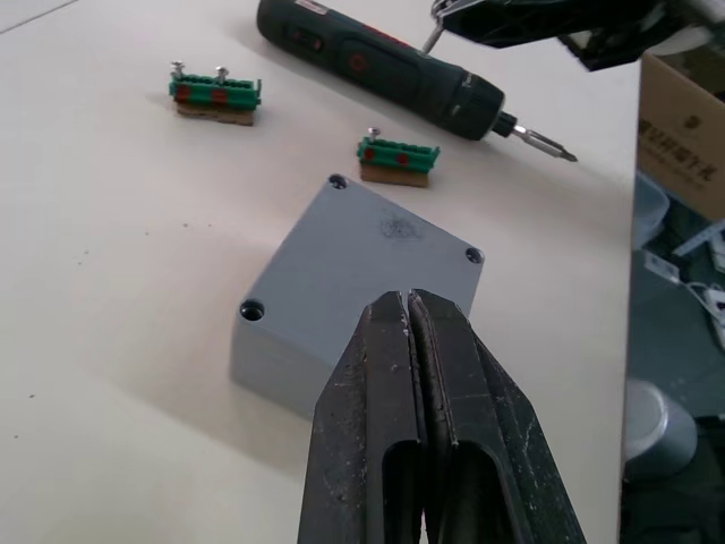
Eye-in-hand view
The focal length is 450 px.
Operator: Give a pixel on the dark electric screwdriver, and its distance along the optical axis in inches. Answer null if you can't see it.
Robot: (374, 68), 11.0 inches
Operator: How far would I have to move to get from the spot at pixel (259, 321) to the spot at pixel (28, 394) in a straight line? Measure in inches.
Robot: 3.5 inches.
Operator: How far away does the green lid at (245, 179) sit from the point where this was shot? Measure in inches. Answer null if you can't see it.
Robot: null
